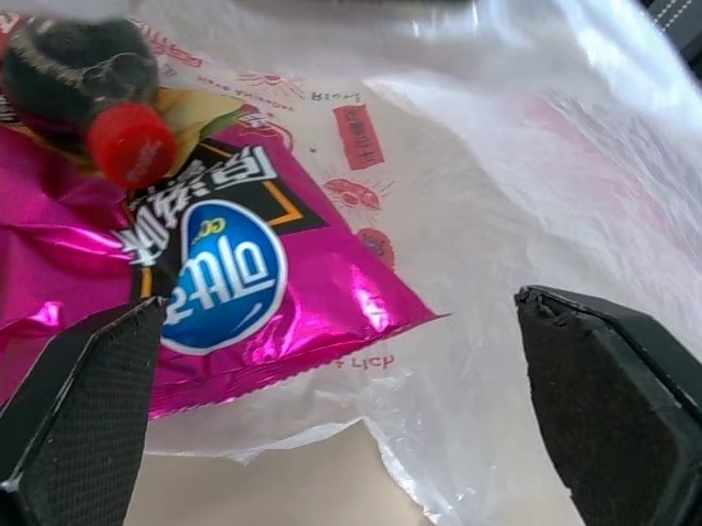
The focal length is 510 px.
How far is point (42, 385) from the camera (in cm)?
6.6
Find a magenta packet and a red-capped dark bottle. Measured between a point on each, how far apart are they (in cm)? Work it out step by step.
Magenta packet: pixel (277, 293), depth ≈ 13.6 cm
Red-capped dark bottle: pixel (81, 82), depth ≈ 15.8 cm
Gap across the image ≈ 9.1 cm
Depth gap = 15.8 - 13.6 = 2.2 cm
Distance = √(gap across the image² + depth gap²) = √(9.1² + 2.2²) = 9.4 cm
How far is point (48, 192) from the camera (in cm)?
15.1
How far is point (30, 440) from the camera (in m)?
0.059
